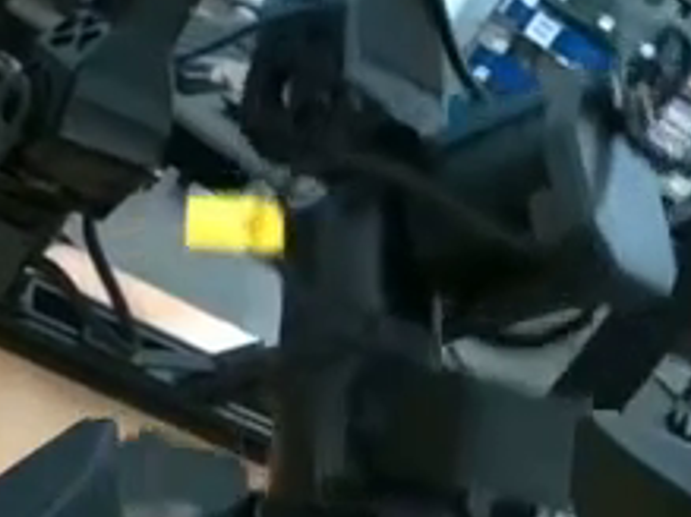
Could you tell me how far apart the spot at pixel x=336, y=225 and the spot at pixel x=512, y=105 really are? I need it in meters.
~0.067 m
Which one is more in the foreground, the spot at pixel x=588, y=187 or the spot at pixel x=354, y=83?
The spot at pixel x=588, y=187
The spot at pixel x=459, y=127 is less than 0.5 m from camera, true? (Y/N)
Y
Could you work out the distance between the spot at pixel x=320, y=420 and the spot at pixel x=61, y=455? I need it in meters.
~0.209 m
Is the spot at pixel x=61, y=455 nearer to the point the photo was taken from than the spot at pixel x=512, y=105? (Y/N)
Y
